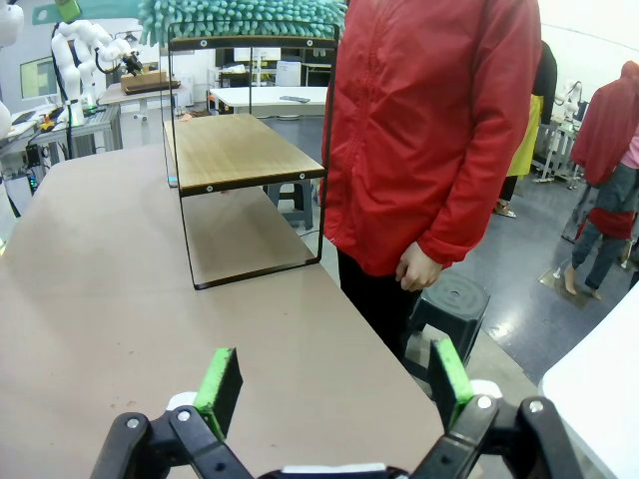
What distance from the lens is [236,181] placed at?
0.449 meters

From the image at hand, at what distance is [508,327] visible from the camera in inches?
60.57

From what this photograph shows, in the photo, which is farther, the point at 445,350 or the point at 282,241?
the point at 282,241

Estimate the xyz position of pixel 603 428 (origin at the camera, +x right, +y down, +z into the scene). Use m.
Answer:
(0.361, 0.228, 0.313)

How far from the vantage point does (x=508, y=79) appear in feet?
1.435

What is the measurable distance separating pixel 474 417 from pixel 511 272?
84.94 inches

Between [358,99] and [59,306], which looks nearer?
[59,306]

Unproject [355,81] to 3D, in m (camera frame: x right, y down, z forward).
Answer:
(0.069, -0.330, 0.648)

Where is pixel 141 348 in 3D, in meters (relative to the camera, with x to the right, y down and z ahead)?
(-0.225, 0.124, 0.400)

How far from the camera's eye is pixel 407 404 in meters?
0.369

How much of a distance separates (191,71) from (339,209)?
6.089 m

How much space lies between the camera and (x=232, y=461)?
0.076m

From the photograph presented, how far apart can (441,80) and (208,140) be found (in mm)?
406

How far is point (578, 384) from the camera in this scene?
378 millimetres

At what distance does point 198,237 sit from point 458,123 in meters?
0.493

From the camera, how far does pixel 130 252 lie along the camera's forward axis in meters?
0.565

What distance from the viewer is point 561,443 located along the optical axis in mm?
69

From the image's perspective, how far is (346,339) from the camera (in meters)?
0.448

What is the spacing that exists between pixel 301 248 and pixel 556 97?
4.149 metres

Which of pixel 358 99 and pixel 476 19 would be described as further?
pixel 358 99

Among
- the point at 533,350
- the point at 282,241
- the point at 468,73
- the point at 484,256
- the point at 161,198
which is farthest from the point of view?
the point at 484,256

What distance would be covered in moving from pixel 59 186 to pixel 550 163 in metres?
4.632

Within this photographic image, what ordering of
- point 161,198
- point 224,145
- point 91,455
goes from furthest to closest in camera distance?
point 161,198 > point 224,145 > point 91,455
